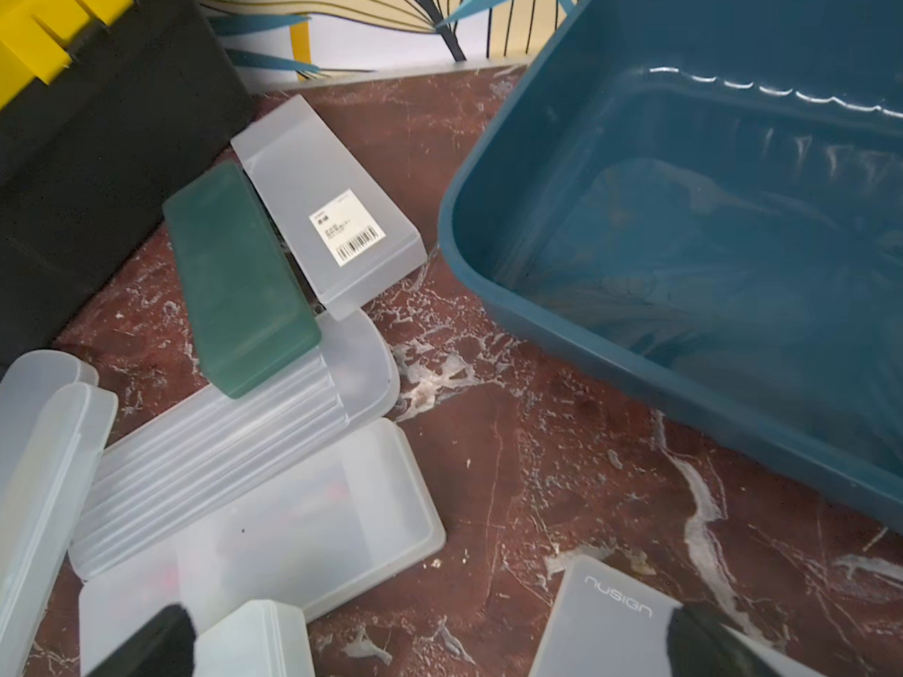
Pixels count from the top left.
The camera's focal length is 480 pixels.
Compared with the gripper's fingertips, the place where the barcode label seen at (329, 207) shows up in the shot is higher.
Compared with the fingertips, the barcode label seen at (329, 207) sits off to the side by 6.7 cm to the left.
